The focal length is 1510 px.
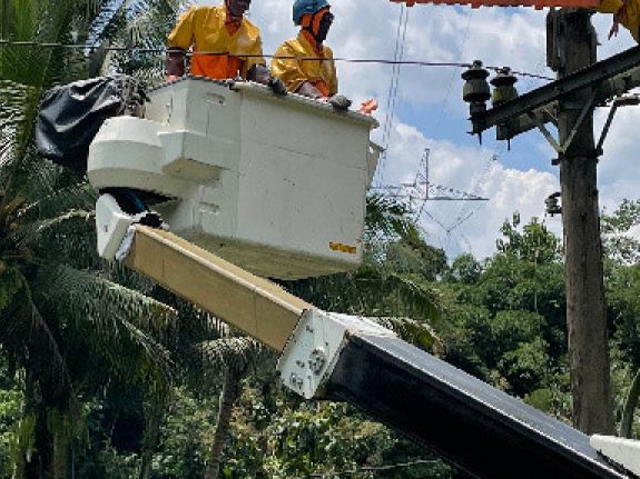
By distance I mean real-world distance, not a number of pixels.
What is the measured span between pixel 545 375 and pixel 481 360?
86.5 inches

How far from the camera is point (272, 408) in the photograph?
23.7 metres

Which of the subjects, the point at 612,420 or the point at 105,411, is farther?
the point at 105,411

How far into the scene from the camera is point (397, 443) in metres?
29.5

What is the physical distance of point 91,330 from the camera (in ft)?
61.0

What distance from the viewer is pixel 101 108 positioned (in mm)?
7258

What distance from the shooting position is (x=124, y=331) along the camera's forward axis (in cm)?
1794

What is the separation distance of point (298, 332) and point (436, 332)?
1862 centimetres

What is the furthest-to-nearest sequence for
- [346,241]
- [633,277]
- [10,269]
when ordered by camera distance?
[633,277] > [10,269] > [346,241]

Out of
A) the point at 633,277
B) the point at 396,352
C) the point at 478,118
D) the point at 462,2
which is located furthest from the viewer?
the point at 633,277

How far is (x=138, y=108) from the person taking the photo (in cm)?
714

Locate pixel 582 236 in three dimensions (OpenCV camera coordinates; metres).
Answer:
(1.80, -0.02, 10.34)

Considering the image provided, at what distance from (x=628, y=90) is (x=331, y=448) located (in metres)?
11.1

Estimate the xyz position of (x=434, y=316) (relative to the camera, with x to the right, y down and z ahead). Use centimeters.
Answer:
(163, 109, 2137)

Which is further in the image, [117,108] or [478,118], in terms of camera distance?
[478,118]

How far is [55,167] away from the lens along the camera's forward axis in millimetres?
17588

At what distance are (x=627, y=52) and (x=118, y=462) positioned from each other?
3357 centimetres

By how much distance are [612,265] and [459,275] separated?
4576 mm

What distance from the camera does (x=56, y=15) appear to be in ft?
54.2

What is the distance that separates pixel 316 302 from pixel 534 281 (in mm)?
21311

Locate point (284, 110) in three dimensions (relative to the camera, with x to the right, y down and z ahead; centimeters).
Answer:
(-16, -60, 695)

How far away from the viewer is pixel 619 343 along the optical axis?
40738 mm
